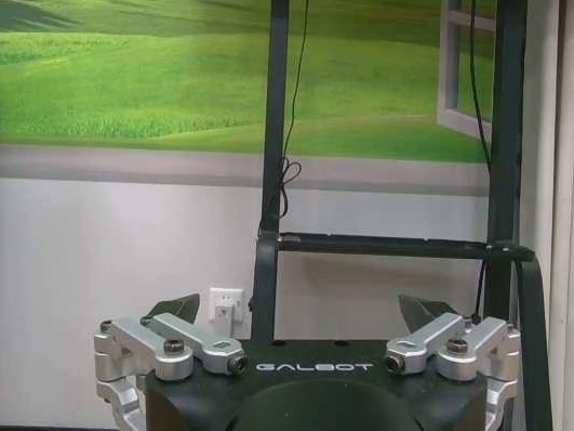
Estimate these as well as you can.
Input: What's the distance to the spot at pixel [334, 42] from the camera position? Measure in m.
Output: I'd estimate 1.060 m.
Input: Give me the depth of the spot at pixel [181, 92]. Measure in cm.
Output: That's 105.0 cm.
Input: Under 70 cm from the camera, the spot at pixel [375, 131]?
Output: no
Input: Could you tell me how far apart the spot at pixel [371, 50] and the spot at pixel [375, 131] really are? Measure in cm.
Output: ~20.6 cm
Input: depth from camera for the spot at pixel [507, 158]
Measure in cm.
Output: 94.0 cm from the camera.
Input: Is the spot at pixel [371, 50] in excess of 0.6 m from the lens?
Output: yes
